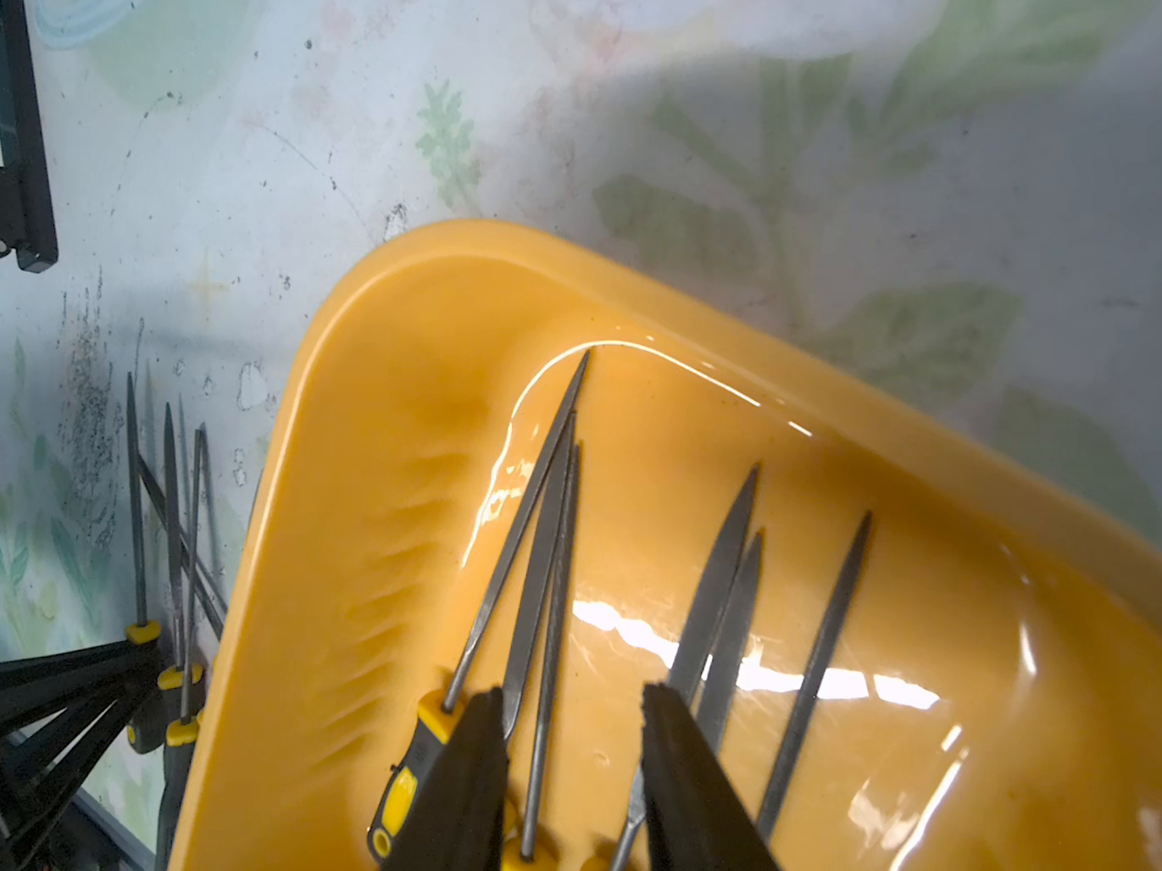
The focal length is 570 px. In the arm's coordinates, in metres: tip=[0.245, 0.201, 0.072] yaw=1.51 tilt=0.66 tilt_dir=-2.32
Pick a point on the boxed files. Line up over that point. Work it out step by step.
Boxed files: pixel (714, 591)
Where the gripper would land: (678, 586)
Error right in the image: about 0.009 m
Error up in the image: about 0.001 m
Image right, in the arm's axes = (cos(yaw), sin(yaw)) = (cos(1.51), sin(1.51)) = (0.061, 0.998)
Image up, in the arm's axes = (-sin(yaw), cos(yaw)) = (-0.998, 0.061)
Move = error right * image right + error up * image up = 0.009 * (0.061, 0.998) + 0.001 * (-0.998, 0.061) = (0.000, 0.009) m
Target = tip + move = (0.245, 0.201) + (0.000, 0.009) = (0.245, 0.210) m
Distance to move = sqrt(0.000^2 + 0.009^2) = 0.009 m
Lined up already (within 0.02 m)? 0.009 < 0.02, so yes
